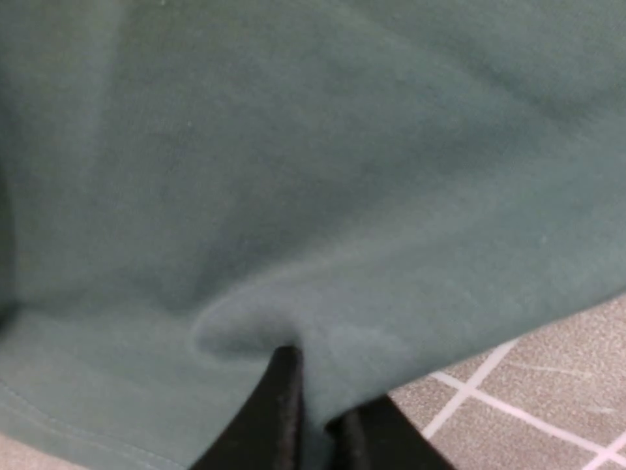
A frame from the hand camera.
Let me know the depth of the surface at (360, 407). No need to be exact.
About 0.09 m.
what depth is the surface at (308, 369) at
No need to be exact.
About 0.10 m.
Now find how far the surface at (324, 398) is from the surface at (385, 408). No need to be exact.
About 0.01 m.
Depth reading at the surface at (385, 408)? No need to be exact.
About 0.09 m.
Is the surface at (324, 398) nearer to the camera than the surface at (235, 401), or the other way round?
The surface at (324, 398).
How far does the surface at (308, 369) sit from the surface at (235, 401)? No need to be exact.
About 0.06 m.
